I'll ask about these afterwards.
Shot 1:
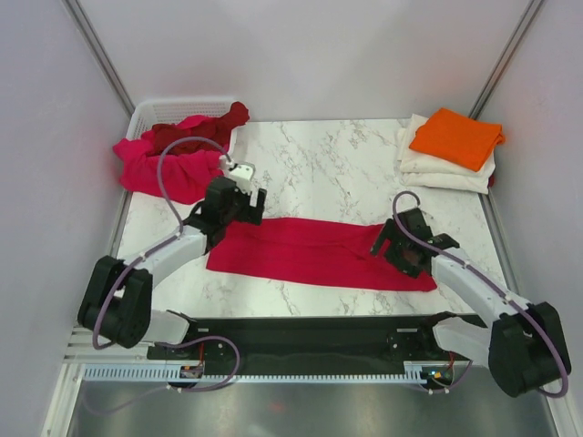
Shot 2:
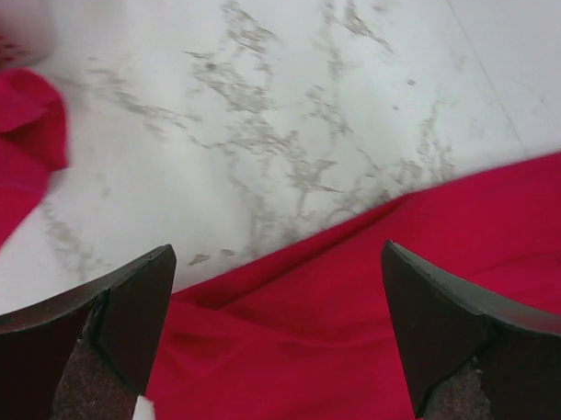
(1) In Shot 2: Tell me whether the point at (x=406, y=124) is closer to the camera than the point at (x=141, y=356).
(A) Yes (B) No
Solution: B
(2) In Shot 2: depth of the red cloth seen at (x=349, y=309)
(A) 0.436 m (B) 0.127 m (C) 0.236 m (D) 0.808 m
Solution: C
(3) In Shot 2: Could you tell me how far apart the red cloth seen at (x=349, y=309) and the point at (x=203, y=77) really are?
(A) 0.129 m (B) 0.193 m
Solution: B
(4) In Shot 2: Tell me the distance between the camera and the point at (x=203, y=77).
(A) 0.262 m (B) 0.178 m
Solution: A
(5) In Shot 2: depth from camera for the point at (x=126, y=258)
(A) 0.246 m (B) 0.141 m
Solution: A
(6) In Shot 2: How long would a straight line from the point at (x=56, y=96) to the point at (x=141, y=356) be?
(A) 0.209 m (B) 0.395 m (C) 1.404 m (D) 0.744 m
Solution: A
